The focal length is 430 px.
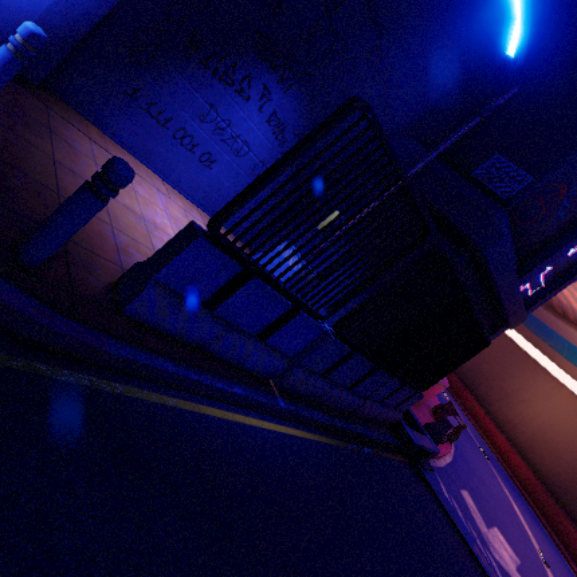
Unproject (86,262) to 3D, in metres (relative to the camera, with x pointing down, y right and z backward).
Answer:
(-0.26, -1.87, -3.85)

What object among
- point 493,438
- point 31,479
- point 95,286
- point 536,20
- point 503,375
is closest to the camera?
point 31,479

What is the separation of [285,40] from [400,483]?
818 cm

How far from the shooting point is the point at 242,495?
4061 mm

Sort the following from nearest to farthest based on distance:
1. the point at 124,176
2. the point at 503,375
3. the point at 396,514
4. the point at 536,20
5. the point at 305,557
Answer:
the point at 124,176, the point at 305,557, the point at 396,514, the point at 536,20, the point at 503,375

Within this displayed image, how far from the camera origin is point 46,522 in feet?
7.83

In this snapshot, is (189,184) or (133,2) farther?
(189,184)

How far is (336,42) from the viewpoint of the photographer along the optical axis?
7.21 meters

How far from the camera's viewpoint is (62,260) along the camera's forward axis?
3549 mm

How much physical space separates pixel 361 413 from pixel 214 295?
4.92 meters

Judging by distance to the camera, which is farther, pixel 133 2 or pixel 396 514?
pixel 396 514

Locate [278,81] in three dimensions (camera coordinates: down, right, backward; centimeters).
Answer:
(-373, -19, -727)

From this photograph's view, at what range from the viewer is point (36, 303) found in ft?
9.81

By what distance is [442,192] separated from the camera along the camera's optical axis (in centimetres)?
786

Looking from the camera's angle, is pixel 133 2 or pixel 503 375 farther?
pixel 503 375

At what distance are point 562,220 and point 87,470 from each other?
1002cm

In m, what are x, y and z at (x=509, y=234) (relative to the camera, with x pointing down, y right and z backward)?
(-1.09, 4.18, -8.37)

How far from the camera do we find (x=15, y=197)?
352cm

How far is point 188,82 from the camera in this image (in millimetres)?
6585

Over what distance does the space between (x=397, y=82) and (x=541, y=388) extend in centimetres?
3766

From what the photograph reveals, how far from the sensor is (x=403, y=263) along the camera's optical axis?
8.06 m

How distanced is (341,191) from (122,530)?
317cm

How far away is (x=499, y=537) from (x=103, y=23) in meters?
15.8
